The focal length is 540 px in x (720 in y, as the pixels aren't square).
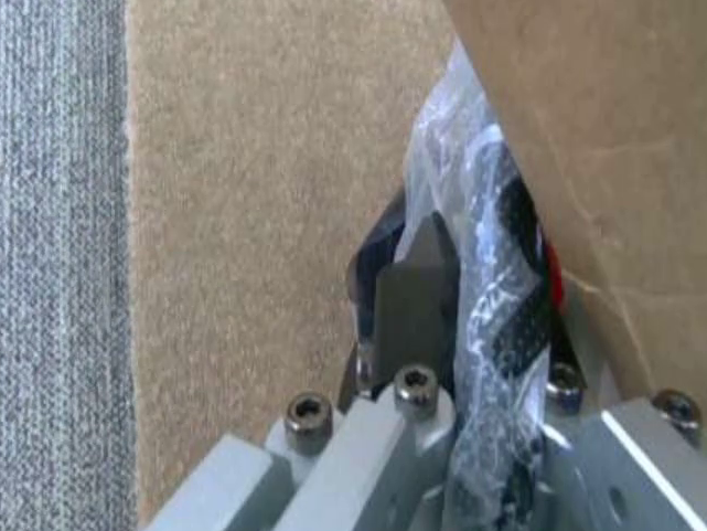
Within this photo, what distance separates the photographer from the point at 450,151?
14.1 cm

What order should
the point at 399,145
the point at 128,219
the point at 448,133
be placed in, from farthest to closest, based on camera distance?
the point at 399,145
the point at 128,219
the point at 448,133

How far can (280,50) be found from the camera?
445mm

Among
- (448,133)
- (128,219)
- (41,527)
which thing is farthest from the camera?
(128,219)

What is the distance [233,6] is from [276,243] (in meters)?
0.15

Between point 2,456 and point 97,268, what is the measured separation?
4.13 inches

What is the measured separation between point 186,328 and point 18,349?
0.11 metres

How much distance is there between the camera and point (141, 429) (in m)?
0.37

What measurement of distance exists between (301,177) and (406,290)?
0.32 m

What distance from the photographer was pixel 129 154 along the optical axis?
1.336ft

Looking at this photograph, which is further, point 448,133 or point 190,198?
point 190,198

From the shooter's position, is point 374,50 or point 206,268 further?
point 374,50

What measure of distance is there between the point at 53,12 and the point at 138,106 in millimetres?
84

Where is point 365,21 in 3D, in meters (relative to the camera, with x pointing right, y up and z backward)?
(0.011, 0.159, -0.465)

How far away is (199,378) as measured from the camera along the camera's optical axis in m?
0.39

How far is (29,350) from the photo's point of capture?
37.6 centimetres

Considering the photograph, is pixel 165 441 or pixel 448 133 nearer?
pixel 448 133

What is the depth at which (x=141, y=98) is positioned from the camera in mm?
416

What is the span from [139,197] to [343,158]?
0.15 m

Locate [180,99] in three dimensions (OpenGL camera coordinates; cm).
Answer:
(-13.1, 9.5, -42.1)

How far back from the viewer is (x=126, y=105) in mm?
416

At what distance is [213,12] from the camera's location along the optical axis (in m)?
0.44

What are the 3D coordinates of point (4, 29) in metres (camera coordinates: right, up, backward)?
(-0.253, 0.129, -0.410)
